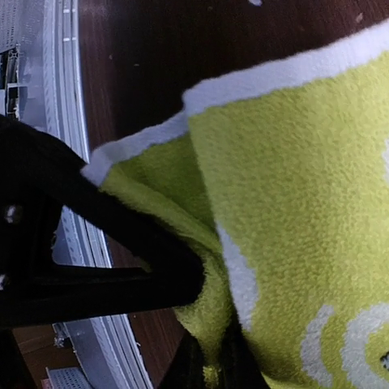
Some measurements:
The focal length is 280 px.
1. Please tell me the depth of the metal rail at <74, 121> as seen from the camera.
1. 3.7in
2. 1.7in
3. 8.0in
3
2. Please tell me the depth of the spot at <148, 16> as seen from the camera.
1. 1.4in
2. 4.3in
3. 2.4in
2
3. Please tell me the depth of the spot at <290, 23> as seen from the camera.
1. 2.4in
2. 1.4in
1
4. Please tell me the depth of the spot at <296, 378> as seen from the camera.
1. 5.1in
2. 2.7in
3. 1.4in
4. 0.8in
2
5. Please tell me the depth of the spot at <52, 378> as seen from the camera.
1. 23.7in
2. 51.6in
1
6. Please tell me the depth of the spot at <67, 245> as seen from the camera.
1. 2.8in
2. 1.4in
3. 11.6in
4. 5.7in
3
